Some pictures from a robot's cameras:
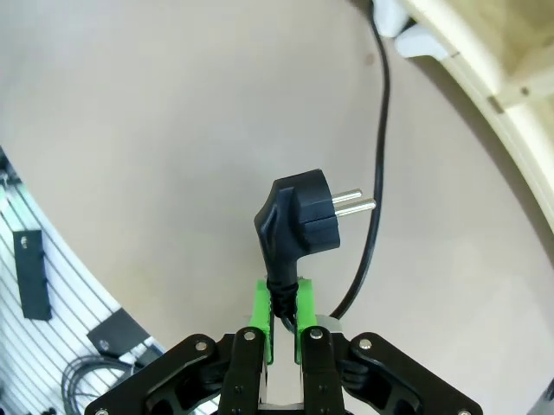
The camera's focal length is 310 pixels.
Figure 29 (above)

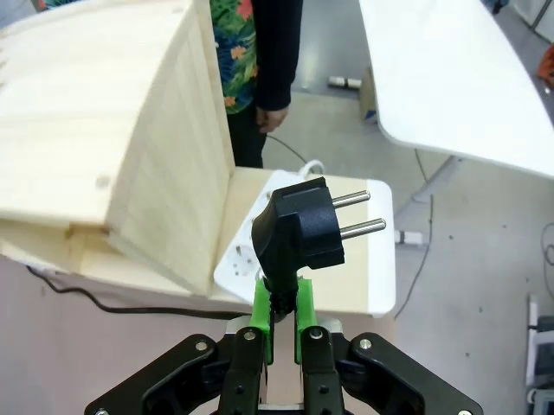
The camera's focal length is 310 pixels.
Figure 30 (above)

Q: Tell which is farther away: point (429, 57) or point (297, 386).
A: point (429, 57)
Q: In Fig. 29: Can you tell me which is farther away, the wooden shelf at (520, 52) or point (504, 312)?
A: point (504, 312)
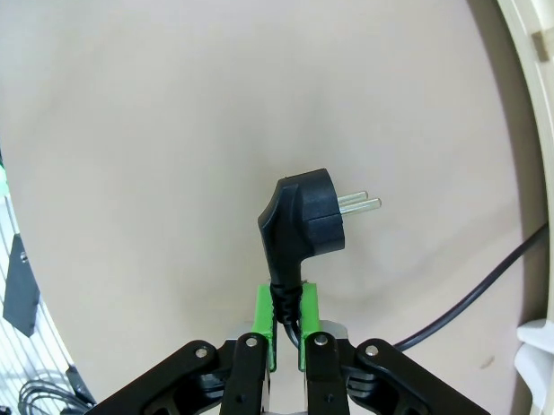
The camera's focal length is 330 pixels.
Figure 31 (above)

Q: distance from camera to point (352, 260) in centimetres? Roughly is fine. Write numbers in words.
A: twenty-one centimetres
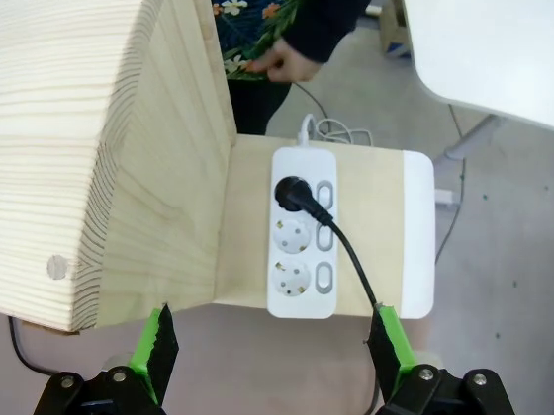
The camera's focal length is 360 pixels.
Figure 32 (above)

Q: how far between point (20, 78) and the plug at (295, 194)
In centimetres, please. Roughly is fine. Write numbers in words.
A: twenty-eight centimetres
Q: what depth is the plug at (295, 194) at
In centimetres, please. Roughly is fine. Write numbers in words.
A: thirty-six centimetres
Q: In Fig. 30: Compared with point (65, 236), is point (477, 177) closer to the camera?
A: no
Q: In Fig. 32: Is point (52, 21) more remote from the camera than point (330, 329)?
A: no
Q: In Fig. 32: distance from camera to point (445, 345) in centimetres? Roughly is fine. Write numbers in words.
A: one hundred twenty-five centimetres
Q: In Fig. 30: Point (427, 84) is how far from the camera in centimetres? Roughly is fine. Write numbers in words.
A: sixty-five centimetres
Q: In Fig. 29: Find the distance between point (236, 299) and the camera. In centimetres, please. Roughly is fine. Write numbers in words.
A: twenty-eight centimetres
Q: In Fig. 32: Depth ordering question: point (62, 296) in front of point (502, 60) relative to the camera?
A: yes
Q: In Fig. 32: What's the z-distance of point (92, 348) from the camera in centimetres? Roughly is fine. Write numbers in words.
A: forty centimetres
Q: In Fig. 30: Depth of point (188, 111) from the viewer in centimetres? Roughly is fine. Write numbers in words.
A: twenty-three centimetres
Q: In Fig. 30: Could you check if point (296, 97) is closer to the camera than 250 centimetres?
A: yes
